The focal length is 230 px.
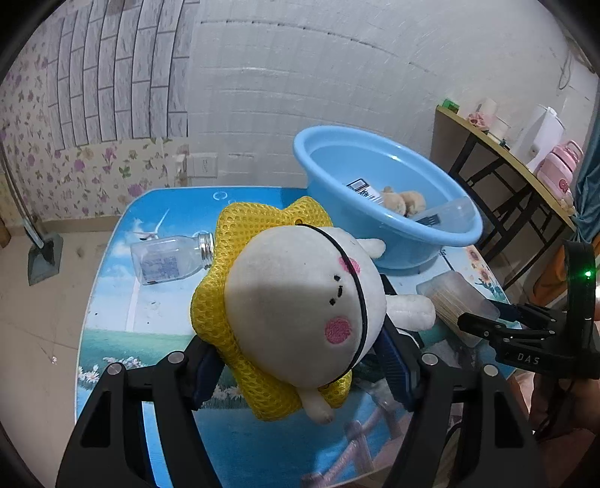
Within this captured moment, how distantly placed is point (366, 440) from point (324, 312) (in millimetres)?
144

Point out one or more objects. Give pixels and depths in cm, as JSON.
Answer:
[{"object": "picture-printed blue tabletop", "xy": [113, 338], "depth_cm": 14.0}]

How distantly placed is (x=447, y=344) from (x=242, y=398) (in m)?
0.21

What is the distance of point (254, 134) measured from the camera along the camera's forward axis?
683 mm

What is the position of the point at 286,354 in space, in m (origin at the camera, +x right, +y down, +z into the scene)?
(-0.005, 0.037, 0.077)

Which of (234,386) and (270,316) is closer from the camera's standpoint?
(270,316)

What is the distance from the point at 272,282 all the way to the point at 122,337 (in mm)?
171

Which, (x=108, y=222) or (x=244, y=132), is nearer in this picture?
(x=244, y=132)

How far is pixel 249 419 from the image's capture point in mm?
131

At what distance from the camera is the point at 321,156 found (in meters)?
0.30

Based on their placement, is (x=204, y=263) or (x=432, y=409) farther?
(x=204, y=263)

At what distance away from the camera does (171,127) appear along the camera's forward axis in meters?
0.59

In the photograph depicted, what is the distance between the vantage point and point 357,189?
0.872 feet

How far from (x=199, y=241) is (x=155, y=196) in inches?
5.88

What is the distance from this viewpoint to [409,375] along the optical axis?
65mm

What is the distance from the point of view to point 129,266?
0.19 meters

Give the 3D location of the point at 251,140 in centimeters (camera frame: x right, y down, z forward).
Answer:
(-16.8, -36.9, 70.1)

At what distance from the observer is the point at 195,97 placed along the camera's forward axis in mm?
536
